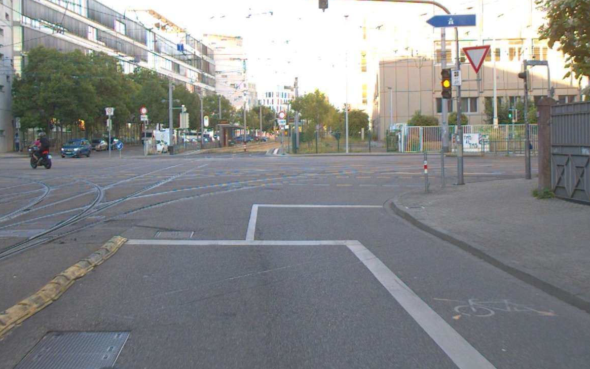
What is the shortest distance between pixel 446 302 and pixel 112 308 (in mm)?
3118

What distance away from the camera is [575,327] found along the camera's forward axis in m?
6.78

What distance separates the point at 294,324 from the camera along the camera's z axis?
7013 mm

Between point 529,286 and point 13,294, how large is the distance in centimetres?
532

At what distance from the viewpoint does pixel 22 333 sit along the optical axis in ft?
21.6

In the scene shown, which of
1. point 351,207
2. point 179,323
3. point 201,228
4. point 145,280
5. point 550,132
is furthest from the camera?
point 351,207

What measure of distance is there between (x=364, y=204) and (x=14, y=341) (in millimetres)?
13219

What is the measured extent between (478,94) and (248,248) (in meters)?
70.6

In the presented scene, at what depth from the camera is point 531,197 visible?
17.3 m

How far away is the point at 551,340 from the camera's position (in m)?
6.32

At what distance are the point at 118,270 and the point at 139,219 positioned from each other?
598cm

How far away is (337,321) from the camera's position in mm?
7089

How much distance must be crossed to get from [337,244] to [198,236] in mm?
2416

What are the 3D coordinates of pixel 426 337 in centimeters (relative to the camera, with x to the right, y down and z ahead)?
(103, 114, 647)

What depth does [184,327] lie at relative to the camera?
6.87m

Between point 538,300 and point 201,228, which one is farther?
point 201,228

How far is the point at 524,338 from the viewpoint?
21.0 ft

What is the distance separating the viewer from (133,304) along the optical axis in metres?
7.83

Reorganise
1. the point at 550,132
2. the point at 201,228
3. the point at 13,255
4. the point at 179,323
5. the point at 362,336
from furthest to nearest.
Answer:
the point at 550,132
the point at 201,228
the point at 13,255
the point at 179,323
the point at 362,336

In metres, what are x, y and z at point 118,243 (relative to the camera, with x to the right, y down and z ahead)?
(-2.45, 0.77, 11.48)

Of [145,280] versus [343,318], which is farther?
[145,280]

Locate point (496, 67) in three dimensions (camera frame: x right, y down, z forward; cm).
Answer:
(1967, -1087, 7892)

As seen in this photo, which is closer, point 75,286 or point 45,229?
point 75,286
